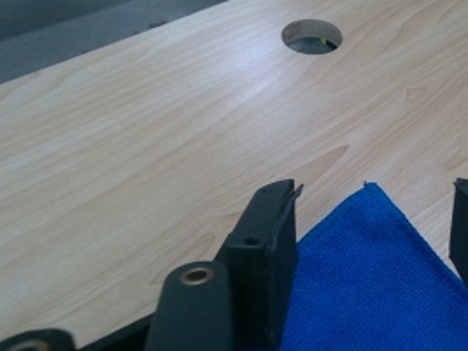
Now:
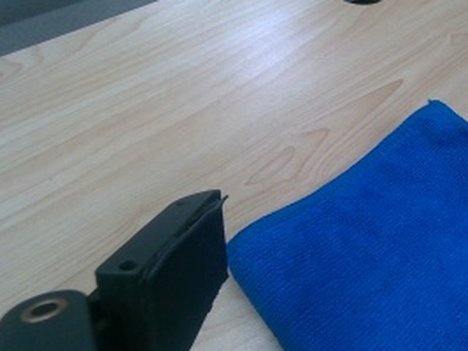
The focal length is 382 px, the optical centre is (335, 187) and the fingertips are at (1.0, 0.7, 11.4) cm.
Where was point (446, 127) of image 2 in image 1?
[380, 218]
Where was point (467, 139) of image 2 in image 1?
[403, 234]
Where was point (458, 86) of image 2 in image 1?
[409, 153]
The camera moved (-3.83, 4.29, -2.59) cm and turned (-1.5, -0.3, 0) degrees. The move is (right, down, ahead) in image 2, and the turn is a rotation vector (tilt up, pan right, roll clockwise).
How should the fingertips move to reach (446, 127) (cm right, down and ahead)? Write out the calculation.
Match in image 1: (380, 218)
Lens distortion: small
Without the rotation = (380, 218) rotated by (1.5, 0.3, 0) degrees = (382, 208)
Disparity in y = 208 - 127 = 81 px
Pixels from centre = 208 - 187 = 21 px
Depth = (focal length * move down - pixels from centre * move ahead) / disparity = (382 * 4.29 - 21 * (-2.59)) / 81 = (1638.78 - (-54.39)) / 81 = 1693.17 / 81 = 20.9 cm
Right of the camera = (x - centre x) * depth / focal length = (446 - 335) * 20.9 / 382 = 6.1 cm
Down from the camera = (y - centre y) * depth / focal length = (127 - 187) * 20.9 / 382 = -3.3 cm
Offset = (right, down, depth) - fingertips = (6.1, -3.3, 20.9) - (1.0, 0.7, 11.4) = (5.1, -4.0, 9.5) cm
Between the fingers? no
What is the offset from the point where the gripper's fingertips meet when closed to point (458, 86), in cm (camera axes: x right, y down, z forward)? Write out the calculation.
Match in image 1: (409, 153)
Lens distortion: small
Without the rotation = (409, 153) rotated by (1.5, 0.3, 0) degrees = (411, 143)
Disparity in y = 143 - 86 = 57 px
Pixels from centre = 143 - 187 = -44 px
Depth = (focal length * move down - pixels from centre * move ahead) / disparity = (382 * 4.29 - (-44) * (-2.59)) / 57 = (1638.78 - 113.96) / 57 = 1524.82 / 57 = 26.8 cm
Right of the camera = (x - centre x) * depth / focal length = (458 - 335) * 26.8 / 382 = 8.6 cm
Down from the camera = (y - centre y) * depth / focal length = (86 - 187) * 26.8 / 382 = -7.1 cm
Offset = (right, down, depth) - fingertips = (8.6, -7.1, 26.8) - (1.0, 0.7, 11.4) = (7.6, -7.8, 15.4) cm
Between the fingers? no
